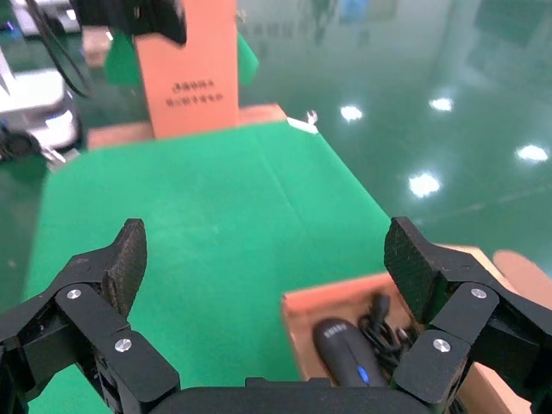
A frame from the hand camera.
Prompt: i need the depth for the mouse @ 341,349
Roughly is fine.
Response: 46 cm

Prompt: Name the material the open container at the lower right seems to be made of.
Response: Cardboard or stiff paper

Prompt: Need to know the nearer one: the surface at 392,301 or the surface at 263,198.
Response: the surface at 392,301

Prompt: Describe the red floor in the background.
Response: The floor is not red; it is green and shiny, with bright lights reflected in it.

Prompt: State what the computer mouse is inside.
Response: The computer mouse is inside an open box.

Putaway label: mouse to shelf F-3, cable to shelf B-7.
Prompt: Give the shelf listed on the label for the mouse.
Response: Shelf F-3

